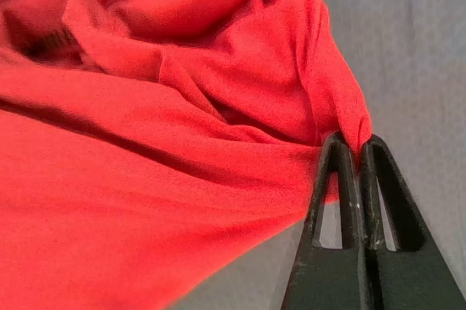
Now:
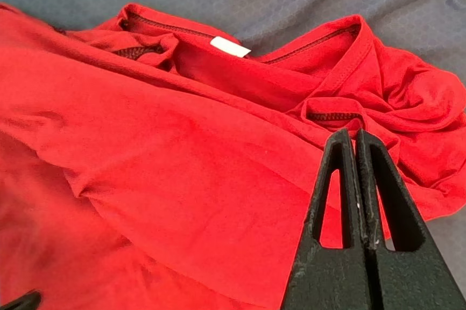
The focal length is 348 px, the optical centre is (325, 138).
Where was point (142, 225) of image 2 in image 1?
out of view
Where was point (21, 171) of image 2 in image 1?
out of view
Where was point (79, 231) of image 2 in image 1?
out of view
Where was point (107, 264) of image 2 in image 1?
out of view
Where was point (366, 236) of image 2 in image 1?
on the gripper
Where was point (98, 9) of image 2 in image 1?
out of view
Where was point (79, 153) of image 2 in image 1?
out of view
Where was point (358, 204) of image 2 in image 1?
on the gripper
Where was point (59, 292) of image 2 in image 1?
out of view
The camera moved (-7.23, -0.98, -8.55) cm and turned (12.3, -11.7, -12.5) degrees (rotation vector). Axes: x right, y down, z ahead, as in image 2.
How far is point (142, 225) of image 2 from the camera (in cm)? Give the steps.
Same point in image 1: out of view, so can't triangulate
Estimated depth ≈ 23.9 cm
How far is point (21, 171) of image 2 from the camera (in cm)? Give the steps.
Same point in image 1: out of view, so can't triangulate
Estimated depth ≈ 25.4 cm
